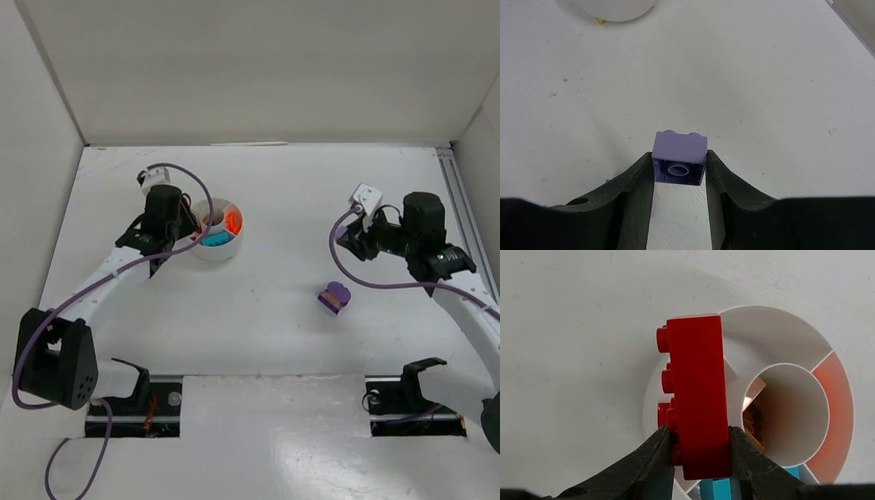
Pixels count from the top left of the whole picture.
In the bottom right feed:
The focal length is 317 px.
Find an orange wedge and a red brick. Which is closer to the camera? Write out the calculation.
Orange wedge: pixel (838, 418), depth ≈ 24.0 cm
Red brick: pixel (699, 394), depth ≈ 12.0 cm
Comparison: 12.0 < 24.0
Closer: red brick
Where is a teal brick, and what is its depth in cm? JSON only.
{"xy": [718, 492], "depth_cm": 20.0}
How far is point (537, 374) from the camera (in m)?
0.25
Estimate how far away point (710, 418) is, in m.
0.12
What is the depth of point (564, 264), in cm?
25.7
